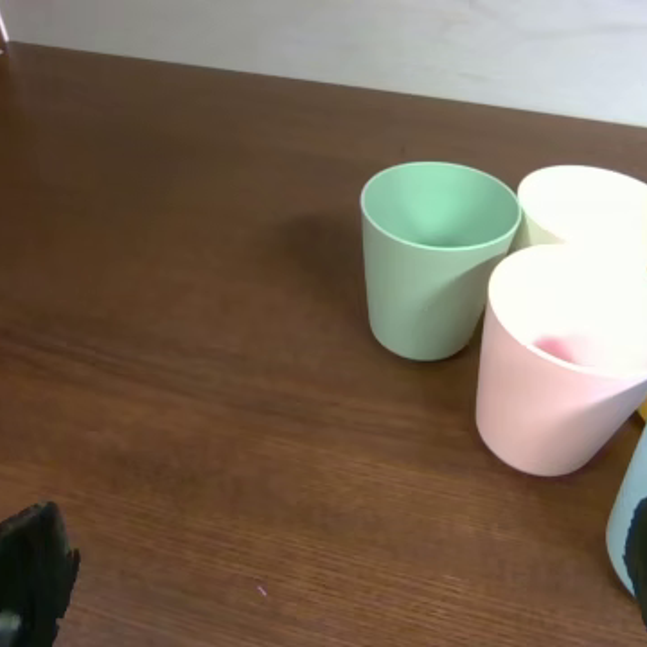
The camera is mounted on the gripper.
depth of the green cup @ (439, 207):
311 mm
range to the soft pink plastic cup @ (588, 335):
271 mm
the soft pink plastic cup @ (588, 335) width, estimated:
98 mm
